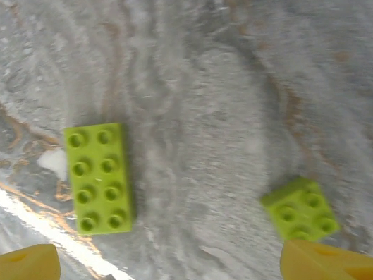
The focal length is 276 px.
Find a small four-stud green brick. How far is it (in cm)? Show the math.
Pixel: (299, 207)
Edge pixels: (275, 227), (325, 199)
Span in the image = sqrt((325 - 275)^2 + (227 - 199)^2) = 57 px
True span ≈ 3.3 cm
Depth = focal length * true span / span in the image = 276 * 3.3 / 57 = 16.0 cm
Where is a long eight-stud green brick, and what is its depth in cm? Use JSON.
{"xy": [98, 178], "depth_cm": 15.7}
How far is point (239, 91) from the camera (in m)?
0.17
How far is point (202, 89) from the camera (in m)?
0.17
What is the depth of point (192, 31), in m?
0.17
